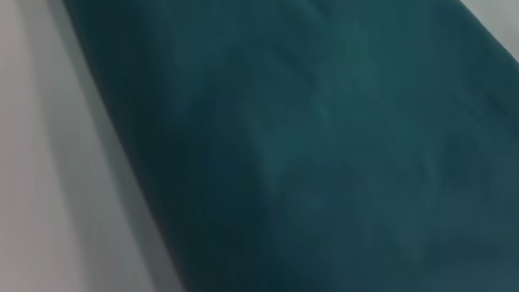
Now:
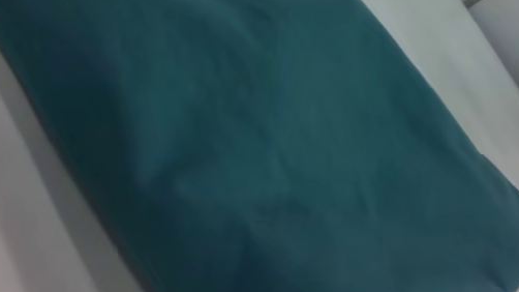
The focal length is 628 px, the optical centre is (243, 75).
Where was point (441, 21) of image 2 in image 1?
out of view
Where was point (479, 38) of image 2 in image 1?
out of view
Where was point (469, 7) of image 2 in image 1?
out of view
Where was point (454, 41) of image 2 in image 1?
out of view
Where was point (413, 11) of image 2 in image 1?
out of view
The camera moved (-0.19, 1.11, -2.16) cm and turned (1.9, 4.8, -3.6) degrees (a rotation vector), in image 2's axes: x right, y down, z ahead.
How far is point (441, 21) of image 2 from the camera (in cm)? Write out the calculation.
Match in image 1: out of view, so can't triangulate
Depth by eye: about 67.2 cm
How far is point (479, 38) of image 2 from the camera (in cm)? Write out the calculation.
Match in image 1: out of view, so can't triangulate
Depth by eye: about 74.7 cm
